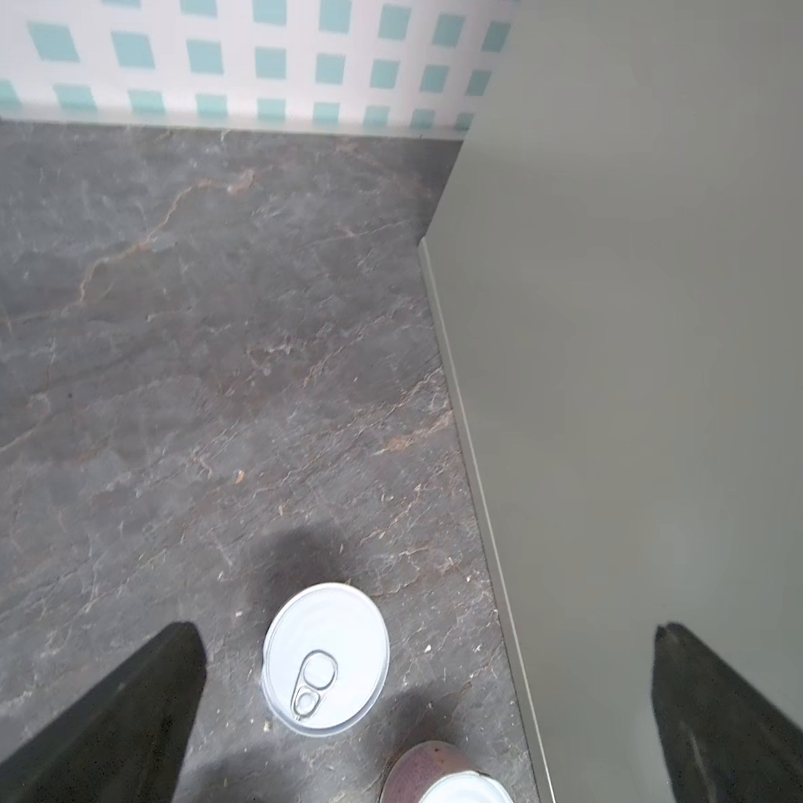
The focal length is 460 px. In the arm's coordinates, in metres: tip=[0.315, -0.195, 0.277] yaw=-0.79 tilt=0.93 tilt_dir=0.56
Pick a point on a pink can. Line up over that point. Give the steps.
Pink can: pixel (434, 783)
Where the gripper would land: (320, 628)
Offset right in the image ≈ 0.070 m
Offset up in the image ≈ -0.077 m
Image right, in the arm's axes = (cos(yaw), sin(yaw)) = (cos(-0.79), sin(-0.79)) = (0.704, -0.710)
Image up, in the arm's axes = (-sin(yaw), cos(yaw)) = (0.710, 0.704)
Move = offset right · image right + offset up · image up = 0.070 · (0.704, -0.710) + (-0.077) · (0.710, 0.704) = (-0.005, -0.104) m
New position = tip + move = (0.315, -0.195) + (-0.005, -0.104) = (0.310, -0.299) m
Length of the move = √((-0.005)² + (-0.104)²) = 0.104 m
Lined up before moving (within 0.02 m)? 0.104 ≥ 0.02, so no
